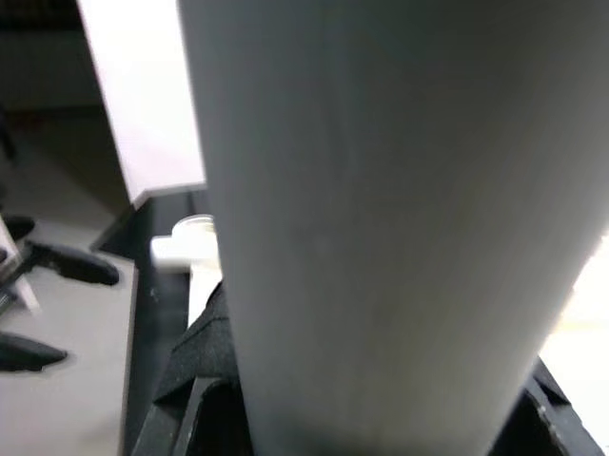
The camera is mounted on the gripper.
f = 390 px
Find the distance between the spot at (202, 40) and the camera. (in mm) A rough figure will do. 65
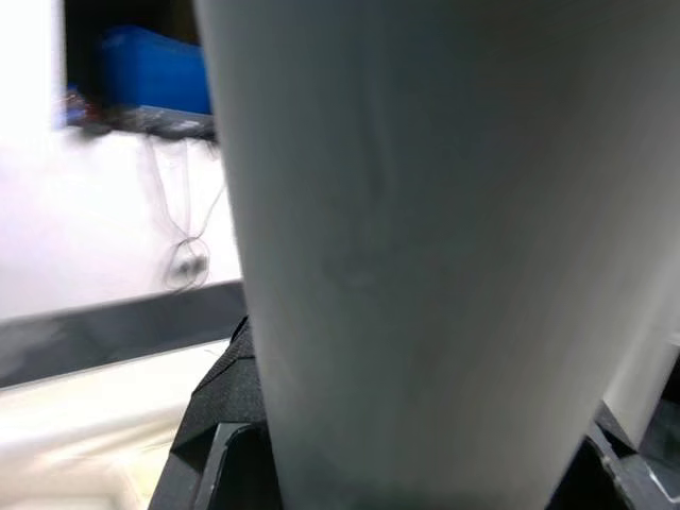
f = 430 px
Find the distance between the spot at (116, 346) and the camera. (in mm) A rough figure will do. 495
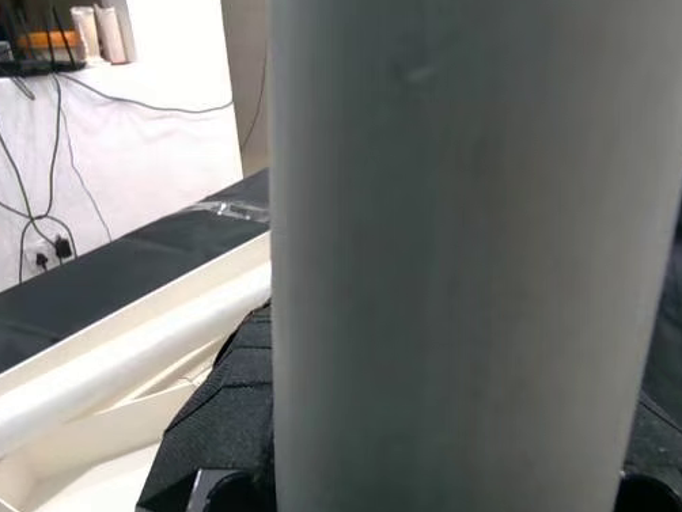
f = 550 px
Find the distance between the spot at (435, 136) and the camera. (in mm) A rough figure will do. 57
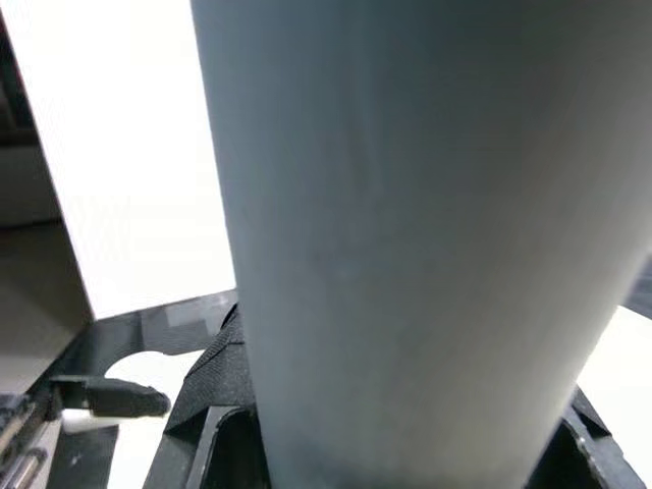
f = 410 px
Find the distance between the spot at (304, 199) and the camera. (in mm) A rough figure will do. 56
